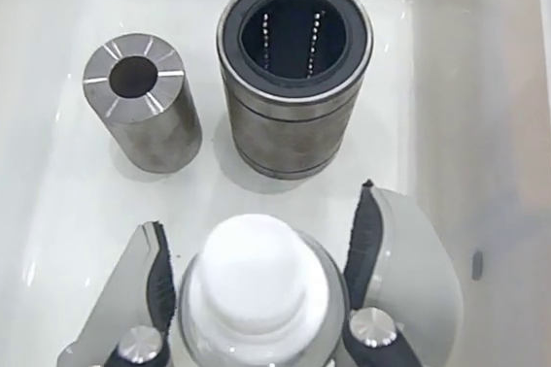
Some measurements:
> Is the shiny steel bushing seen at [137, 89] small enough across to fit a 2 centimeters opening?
no
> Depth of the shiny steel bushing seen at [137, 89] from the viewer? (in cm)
18.2
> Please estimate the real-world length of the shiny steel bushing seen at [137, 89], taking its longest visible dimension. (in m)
0.058
